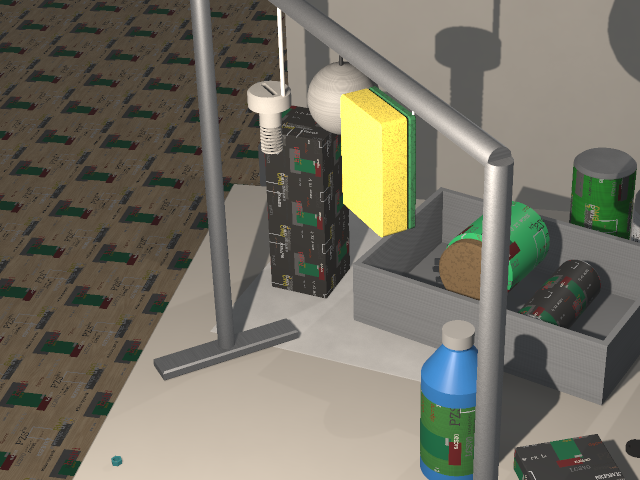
Q: Estimate the distance that separates the bolt seen at column 269, row 111 and the bottle seen at column 449, row 405.
A: 0.32m
Q: Judging from the image, how far is the spot at column 635, row 358 from the can seen at column 603, row 191?
A: 0.23m
Q: Quick one: depth of the can seen at column 603, row 191?
A: 1.64m
Q: Please tell me whether the spot at column 118, row 461 or the bolt seen at column 269, row 111 is farther from the camera.
A: the spot at column 118, row 461
